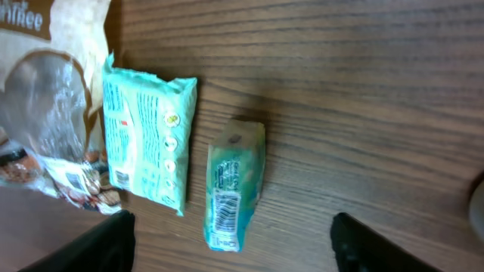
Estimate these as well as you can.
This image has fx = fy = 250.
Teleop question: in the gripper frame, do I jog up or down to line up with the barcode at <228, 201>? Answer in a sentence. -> To aim directly at the barcode at <228, 201>, the end effector must shift, in its own frame, down.
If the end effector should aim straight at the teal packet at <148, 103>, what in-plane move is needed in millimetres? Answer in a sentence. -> 63 mm left and 21 mm up should do it.
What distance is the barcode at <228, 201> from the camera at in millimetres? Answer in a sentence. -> It's 144 mm away.
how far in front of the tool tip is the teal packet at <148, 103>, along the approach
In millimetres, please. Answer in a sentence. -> It's 90 mm.
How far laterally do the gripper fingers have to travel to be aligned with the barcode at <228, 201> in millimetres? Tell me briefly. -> Something like 7 mm left.
